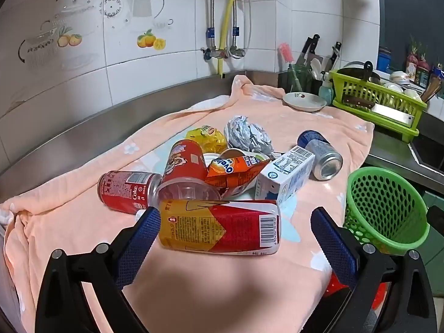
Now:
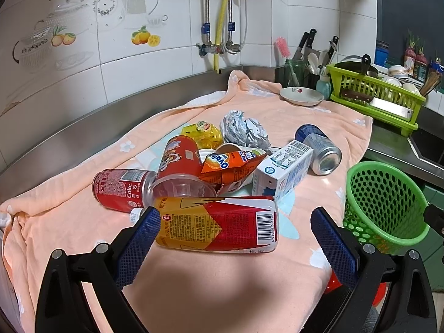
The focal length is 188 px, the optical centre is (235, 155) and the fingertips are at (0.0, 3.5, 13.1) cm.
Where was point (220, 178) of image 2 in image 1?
[225, 182]
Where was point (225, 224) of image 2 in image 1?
[229, 227]
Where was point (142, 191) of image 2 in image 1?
[148, 193]
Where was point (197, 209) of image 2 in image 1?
[202, 211]
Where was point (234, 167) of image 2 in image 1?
[239, 171]
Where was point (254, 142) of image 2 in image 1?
[258, 147]
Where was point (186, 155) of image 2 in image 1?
[191, 159]
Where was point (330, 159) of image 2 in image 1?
[331, 165]
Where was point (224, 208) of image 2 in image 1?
[228, 211]
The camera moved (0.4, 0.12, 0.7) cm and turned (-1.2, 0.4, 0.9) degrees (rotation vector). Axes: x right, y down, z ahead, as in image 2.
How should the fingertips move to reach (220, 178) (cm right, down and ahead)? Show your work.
In image 1: (225, 182)
Lens distortion: small
With the camera's turn undone = (225, 182) rotated by (1.2, -0.4, -0.9) degrees = (224, 178)
Shift in x = 224 - 220 = 4 px, too small to triangulate
Depth by eye ≈ 21.1 cm
Right of the camera = (x - centre x) * depth / focal length = (220 - 235) * 21.1 / 188 = -1.7 cm
Down from the camera = (y - centre y) * depth / focal length = (178 - 155) * 21.1 / 188 = 2.6 cm
From the fingertips = (right, down, depth) - fingertips = (-1.7, 2.6, 21.1) - (0.0, 3.5, 13.1) = (-1.7, -0.9, 8.0) cm
Would the fingertips close on that exact spot? no
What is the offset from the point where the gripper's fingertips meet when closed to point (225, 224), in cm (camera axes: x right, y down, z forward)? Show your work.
In image 1: (229, 227)
Lens distortion: small
With the camera's turn undone = (229, 227) rotated by (1.2, -0.4, -0.9) degrees = (229, 223)
Shift in x = 229 - 225 = 4 px, too small to triangulate
Depth by eye ≈ 18.3 cm
Right of the camera ≈ -1.0 cm
Down from the camera ≈ 7.1 cm
From the fingertips = (right, down, depth) - fingertips = (-1.0, 7.1, 18.3) - (0.0, 3.5, 13.1) = (-1.0, 3.6, 5.2) cm
Would the fingertips close on that exact spot? no
